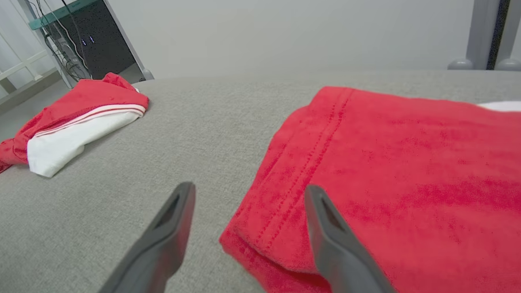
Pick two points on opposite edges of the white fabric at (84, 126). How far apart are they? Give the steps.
Real size ≈ 13.1 cm
Edge pixels: (29, 165), (118, 104)
Apparent size = √((118 − 29)² + (165 − 104)²) = 108 px
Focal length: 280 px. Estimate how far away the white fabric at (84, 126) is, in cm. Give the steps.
Depth = focal length × real size / apparent size = 280 × 13.1 / 108 = 34.0 cm
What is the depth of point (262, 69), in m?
0.754
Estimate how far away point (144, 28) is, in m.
0.900
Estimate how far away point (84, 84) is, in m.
0.449
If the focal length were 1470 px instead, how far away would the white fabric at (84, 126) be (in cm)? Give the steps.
Depth = focal length × real size / apparent size = 1470 × 13.1 / 108 = 178.3 cm
